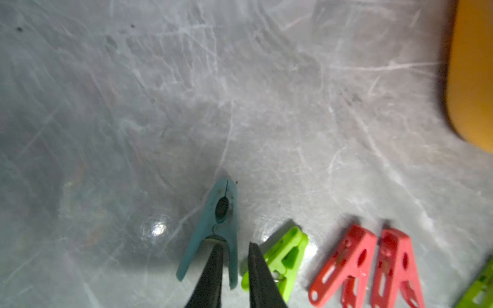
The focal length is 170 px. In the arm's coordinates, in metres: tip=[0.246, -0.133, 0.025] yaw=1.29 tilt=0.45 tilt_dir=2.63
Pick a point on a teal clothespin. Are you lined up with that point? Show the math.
Teal clothespin: at (216, 224)
Spot straight below the gripper: (237, 243)
Error right in the picture ~ -0.013 m
Error up in the picture ~ 0.012 m
Picture right, in the arm's axes = (cos(yaw), sin(yaw)) = (cos(1.29), sin(1.29)) = (0.277, 0.961)
Picture up, in the arm's axes = (-sin(yaw), cos(yaw)) = (-0.961, 0.277)
Move = error right * picture right + error up * picture up = -0.013 * (0.277, 0.961) + 0.012 * (-0.961, 0.277) = (-0.015, -0.009) m
Goal = tip + move = (0.246, -0.133) + (-0.015, -0.009) = (0.231, -0.142) m
Length of the move = sqrt((-0.015)**2 + (-0.009)**2) = 0.017 m
Lined up (within 0.02 m)? 0.017 < 0.02, so yes
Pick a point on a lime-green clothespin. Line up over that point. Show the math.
Lime-green clothespin: at (283, 256)
Spot straight below the gripper: (237, 243)
Error right in the picture ~ 0.027 m
Error up in the picture ~ -0.007 m
Picture right, in the arm's axes = (cos(yaw), sin(yaw)) = (cos(1.29), sin(1.29)) = (0.277, 0.961)
Picture up, in the arm's axes = (-sin(yaw), cos(yaw)) = (-0.961, 0.277)
Move = error right * picture right + error up * picture up = 0.027 * (0.277, 0.961) + (-0.007) * (-0.961, 0.277) = (0.014, 0.024) m
Goal = tip + move = (0.246, -0.133) + (0.014, 0.024) = (0.260, -0.109) m
Length of the move = sqrt(0.014**2 + 0.024**2) = 0.028 m
Lined up before the move (within 0.02 m)? 0.028 >= 0.02, so no
